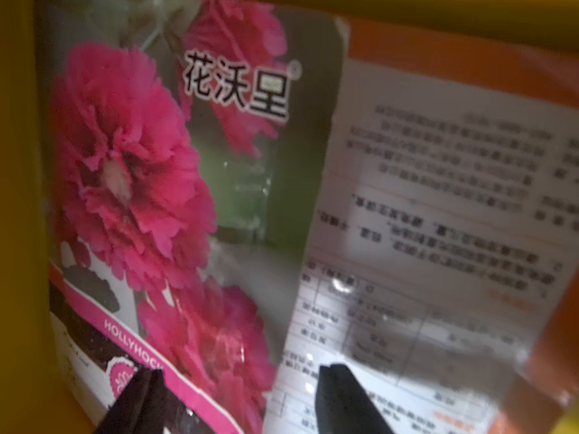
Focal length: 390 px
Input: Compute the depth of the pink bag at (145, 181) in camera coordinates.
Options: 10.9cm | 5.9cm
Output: 10.9cm
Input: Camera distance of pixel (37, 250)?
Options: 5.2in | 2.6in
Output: 5.2in
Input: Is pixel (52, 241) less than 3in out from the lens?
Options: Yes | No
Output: No
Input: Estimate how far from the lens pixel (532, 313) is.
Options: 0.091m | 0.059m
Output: 0.091m
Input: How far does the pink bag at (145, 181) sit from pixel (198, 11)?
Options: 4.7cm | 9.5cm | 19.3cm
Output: 4.7cm
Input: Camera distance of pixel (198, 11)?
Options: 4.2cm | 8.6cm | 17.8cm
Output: 8.6cm
